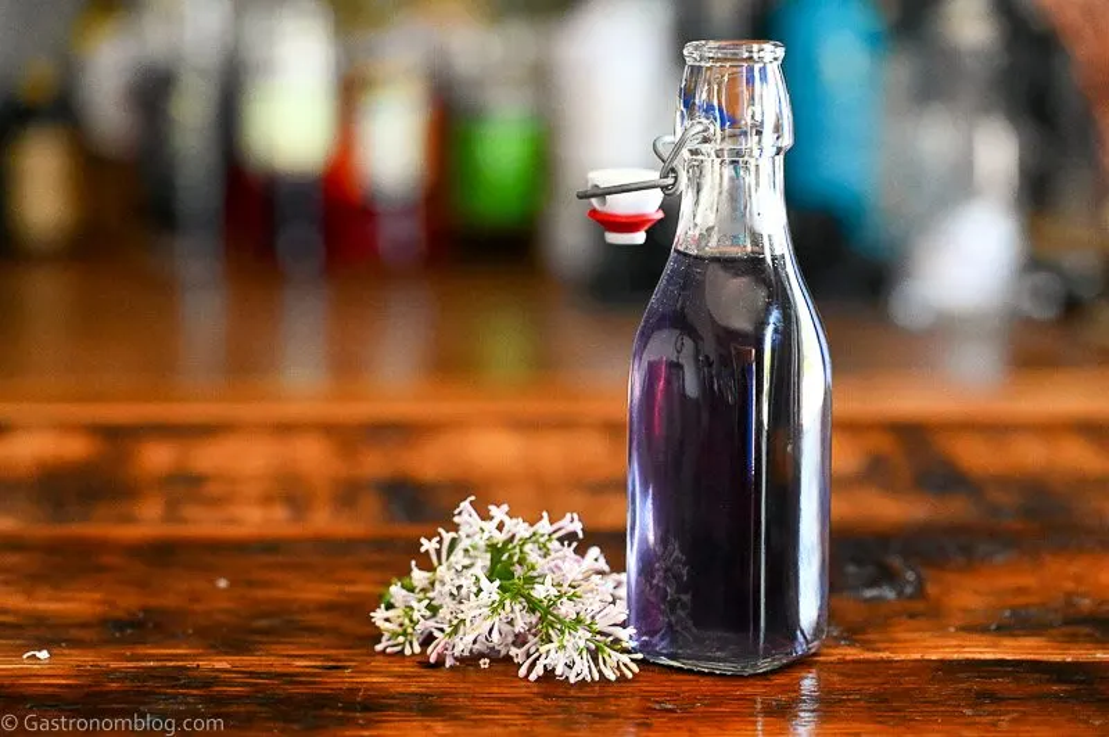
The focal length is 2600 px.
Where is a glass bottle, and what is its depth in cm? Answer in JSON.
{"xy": [728, 396], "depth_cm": 80.6}
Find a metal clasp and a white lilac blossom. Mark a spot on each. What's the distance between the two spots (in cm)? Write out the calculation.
Metal clasp: pixel (667, 168), depth ≈ 81.1 cm
White lilac blossom: pixel (513, 600), depth ≈ 81.7 cm
Difference across the image ≈ 14.4 cm
Depth difference = 81.7 - 81.1 = 0.6 cm
Straight-line distance = √(difference across the image² + depth difference²) = √(14.4² + 0.6²) = 14.4 cm
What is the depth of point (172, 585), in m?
0.927
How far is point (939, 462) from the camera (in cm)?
117.6
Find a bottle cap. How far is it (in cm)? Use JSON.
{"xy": [625, 205], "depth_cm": 82.0}
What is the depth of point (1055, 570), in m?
0.953
